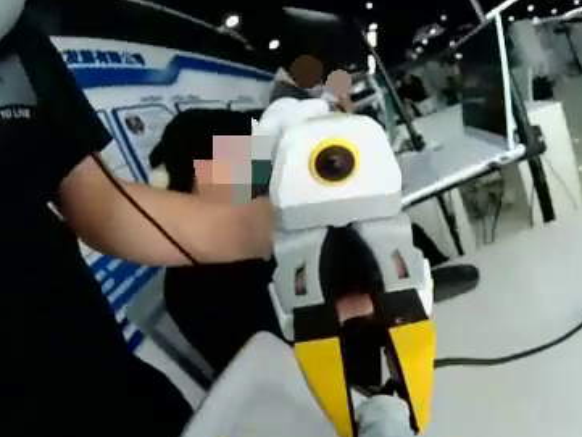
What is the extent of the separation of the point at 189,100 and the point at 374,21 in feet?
9.56

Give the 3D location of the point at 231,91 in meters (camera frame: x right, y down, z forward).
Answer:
(-0.536, -1.066, 2.705)

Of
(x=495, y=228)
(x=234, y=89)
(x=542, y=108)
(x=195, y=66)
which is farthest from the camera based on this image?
(x=234, y=89)

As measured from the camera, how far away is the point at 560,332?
27.7cm

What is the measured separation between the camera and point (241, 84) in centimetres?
287.8

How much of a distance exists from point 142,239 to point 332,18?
1457 mm

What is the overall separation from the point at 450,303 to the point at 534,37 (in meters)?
5.03

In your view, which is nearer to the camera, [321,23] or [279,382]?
[279,382]

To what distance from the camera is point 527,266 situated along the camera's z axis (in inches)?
16.34

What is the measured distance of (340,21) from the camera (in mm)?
1412

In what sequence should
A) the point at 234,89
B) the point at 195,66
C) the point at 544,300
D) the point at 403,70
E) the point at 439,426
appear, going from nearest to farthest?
the point at 439,426 < the point at 544,300 < the point at 195,66 < the point at 234,89 < the point at 403,70

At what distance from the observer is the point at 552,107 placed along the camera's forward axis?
1.36 m

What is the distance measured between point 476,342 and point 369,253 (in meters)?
0.28

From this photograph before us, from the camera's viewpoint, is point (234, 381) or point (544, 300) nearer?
point (234, 381)

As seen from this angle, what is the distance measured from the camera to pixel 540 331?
299 millimetres

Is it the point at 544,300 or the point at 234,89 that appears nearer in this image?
the point at 544,300

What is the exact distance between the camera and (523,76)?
1859 millimetres

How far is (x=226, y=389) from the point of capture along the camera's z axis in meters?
0.29

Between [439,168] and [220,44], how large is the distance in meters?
2.85

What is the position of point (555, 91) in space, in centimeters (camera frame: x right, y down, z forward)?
(350.7, -204.8, 354.0)

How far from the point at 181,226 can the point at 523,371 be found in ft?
1.31

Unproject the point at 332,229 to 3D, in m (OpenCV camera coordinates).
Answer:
(0.024, 0.006, 0.193)

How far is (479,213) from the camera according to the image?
213.0 centimetres
